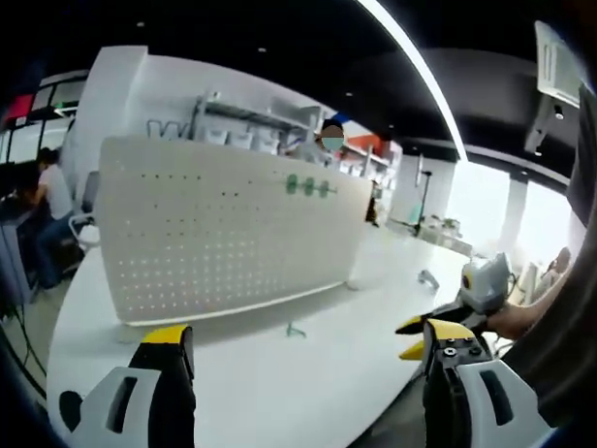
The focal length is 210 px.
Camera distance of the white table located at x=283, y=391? Approx. 26cm
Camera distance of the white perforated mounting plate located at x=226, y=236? Approx. 39cm
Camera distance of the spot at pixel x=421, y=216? Approx. 214cm
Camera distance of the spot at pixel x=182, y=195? Approx. 32cm
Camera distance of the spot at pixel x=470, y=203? Approx. 394cm
